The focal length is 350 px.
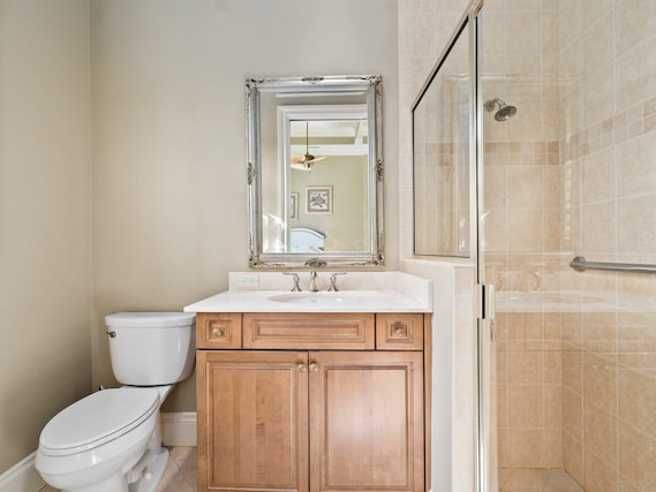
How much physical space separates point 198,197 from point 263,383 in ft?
3.66

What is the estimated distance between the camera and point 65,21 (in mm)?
1855

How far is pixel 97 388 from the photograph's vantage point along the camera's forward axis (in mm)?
2049

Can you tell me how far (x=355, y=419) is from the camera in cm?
146

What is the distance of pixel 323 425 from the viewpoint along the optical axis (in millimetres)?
1462

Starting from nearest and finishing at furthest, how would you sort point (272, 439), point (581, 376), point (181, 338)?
point (581, 376) < point (272, 439) < point (181, 338)

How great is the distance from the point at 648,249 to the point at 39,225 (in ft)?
7.28

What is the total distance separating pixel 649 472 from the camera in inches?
25.1

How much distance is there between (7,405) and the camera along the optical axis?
1.50m

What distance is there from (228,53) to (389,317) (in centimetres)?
170

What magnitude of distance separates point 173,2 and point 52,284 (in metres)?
1.68

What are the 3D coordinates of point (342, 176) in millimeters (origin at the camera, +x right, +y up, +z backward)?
(82, 388, -1993)

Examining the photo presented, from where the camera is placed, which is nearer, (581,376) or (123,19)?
(581,376)

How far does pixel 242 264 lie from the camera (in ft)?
6.65

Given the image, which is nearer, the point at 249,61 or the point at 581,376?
the point at 581,376

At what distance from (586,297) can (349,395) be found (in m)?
0.99

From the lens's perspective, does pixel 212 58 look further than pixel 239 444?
Yes

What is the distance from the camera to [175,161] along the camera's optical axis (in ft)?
6.62

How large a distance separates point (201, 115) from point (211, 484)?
72.4 inches

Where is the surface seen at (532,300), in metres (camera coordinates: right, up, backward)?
(0.51, -0.14, -0.90)

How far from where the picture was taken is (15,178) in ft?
5.11

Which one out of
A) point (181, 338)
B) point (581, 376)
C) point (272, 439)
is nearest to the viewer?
point (581, 376)

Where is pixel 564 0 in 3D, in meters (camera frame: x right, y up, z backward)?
(0.50, 0.52, -0.76)
